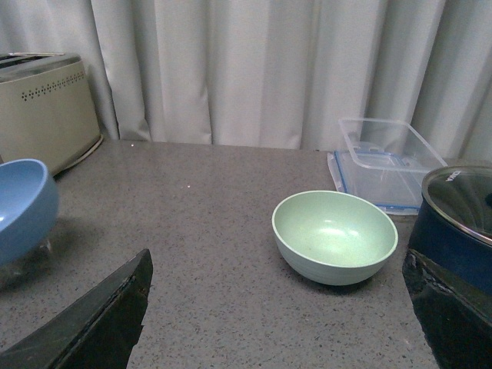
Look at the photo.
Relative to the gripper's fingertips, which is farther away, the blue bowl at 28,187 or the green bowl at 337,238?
The blue bowl.
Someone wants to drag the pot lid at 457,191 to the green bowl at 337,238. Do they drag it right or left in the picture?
Left.
